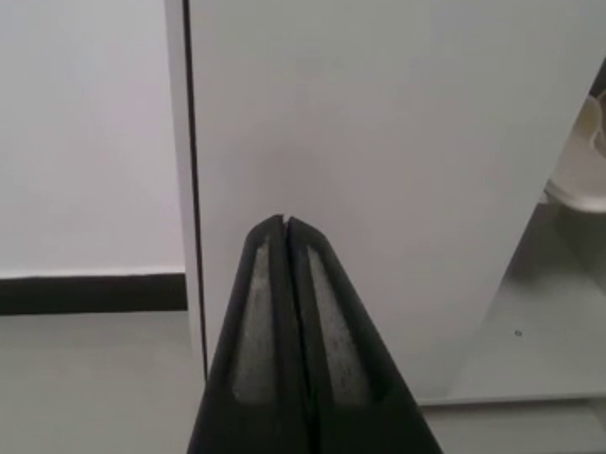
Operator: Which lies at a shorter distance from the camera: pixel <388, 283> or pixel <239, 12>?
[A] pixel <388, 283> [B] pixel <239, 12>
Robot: B
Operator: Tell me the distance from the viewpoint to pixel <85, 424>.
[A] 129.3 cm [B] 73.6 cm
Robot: B
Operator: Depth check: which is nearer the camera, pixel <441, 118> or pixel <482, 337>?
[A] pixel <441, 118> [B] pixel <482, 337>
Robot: A
